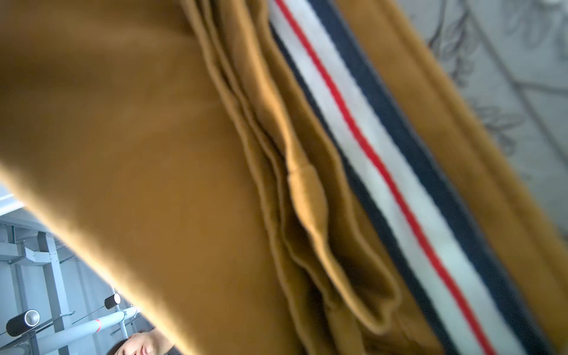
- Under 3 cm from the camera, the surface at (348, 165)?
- No.
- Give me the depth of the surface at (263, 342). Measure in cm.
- 6.0 cm.
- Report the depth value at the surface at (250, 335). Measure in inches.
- 2.5 in.
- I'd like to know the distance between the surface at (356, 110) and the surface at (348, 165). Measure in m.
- 0.016 m.
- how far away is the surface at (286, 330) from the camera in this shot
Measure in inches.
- 2.6 in.
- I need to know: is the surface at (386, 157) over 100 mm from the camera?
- No.
